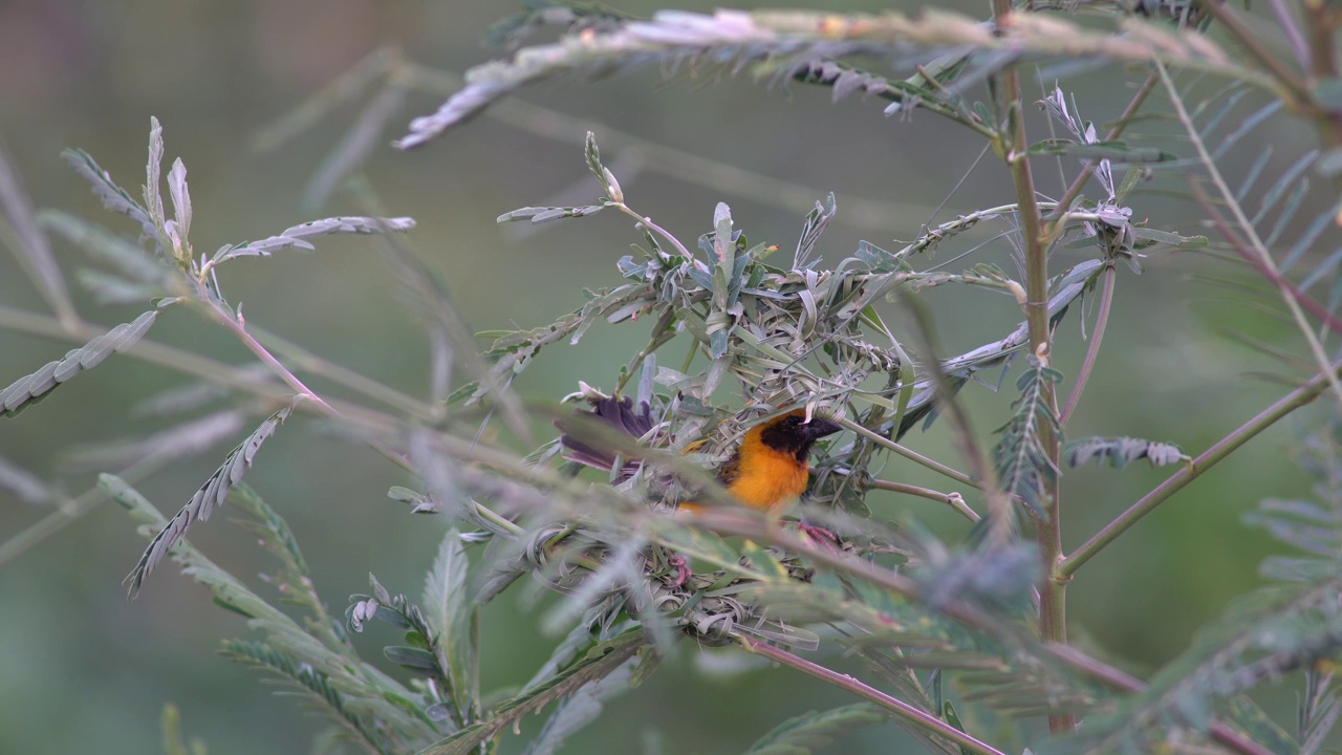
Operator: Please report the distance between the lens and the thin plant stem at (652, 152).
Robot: 76.4 cm.
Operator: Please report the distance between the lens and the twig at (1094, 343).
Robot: 55.2 cm.
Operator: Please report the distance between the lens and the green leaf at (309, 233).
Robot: 56.5 cm.
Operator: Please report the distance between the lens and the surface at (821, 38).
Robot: 40.4 cm.
